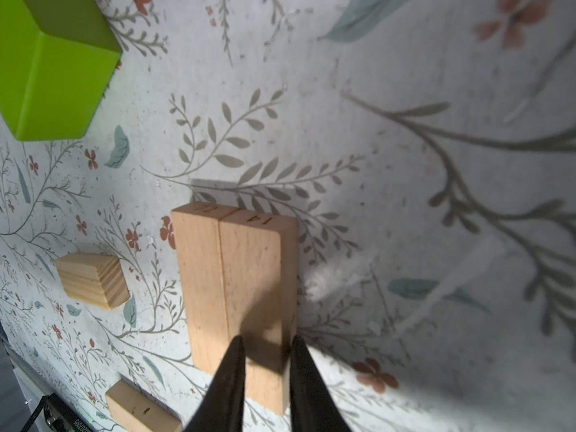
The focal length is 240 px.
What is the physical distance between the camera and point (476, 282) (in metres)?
0.071

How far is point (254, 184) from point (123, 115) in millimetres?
77

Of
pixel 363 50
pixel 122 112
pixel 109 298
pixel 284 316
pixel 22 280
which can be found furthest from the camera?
pixel 22 280

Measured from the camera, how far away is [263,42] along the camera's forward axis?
0.245ft

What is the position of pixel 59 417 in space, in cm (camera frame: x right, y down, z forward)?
(-31.8, 26.2, 31.4)

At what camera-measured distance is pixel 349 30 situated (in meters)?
0.065

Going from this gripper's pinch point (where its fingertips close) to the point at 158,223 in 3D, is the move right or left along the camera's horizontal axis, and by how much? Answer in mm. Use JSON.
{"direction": "left", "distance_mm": 58}

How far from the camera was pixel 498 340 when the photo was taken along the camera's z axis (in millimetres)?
73

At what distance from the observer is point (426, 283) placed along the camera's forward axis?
76mm

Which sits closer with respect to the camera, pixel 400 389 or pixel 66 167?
pixel 400 389

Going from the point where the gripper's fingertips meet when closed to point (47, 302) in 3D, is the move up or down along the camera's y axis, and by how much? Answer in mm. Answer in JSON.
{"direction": "down", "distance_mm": 36}

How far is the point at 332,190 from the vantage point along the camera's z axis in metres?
0.079

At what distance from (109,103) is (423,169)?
137 mm

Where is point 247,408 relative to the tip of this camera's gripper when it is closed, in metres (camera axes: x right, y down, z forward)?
(-0.013, 0.050, 0.037)

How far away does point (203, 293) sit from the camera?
98 millimetres

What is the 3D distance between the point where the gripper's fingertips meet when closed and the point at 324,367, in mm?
26

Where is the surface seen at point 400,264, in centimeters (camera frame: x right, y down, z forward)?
(3.4, 1.4, 7.7)

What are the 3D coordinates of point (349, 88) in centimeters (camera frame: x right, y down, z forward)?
(1.7, -3.4, 6.9)

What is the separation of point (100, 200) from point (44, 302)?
0.676 ft

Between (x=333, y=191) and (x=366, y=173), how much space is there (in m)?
0.011

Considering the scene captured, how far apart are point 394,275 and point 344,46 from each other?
0.210ft

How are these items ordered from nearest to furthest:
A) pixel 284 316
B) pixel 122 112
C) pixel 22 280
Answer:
pixel 284 316
pixel 122 112
pixel 22 280

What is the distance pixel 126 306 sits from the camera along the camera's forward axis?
16.1 centimetres

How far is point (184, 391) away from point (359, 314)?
14.0 centimetres

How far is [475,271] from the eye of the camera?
0.229 feet

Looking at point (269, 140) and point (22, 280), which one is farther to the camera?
point (22, 280)

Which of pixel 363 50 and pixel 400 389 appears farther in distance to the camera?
pixel 400 389
